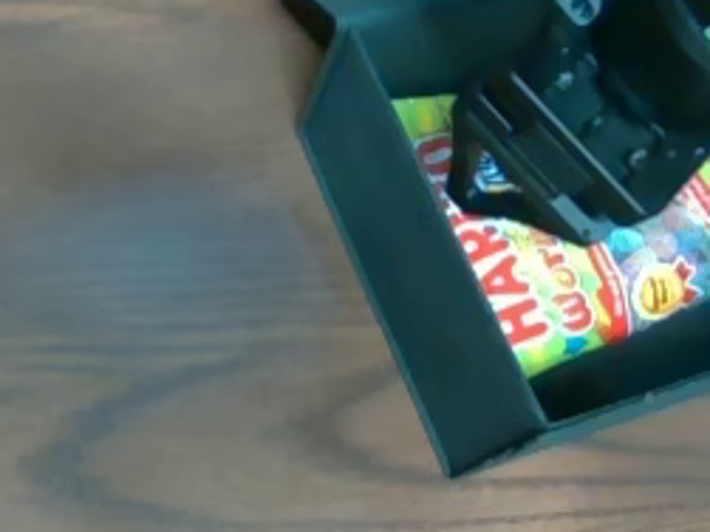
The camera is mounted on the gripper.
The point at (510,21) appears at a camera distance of 434 millimetres.
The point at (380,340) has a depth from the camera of 424 millimetres.
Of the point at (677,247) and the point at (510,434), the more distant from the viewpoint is the point at (677,247).
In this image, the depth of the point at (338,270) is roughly 432 millimetres.
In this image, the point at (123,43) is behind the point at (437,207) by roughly 87 millimetres.
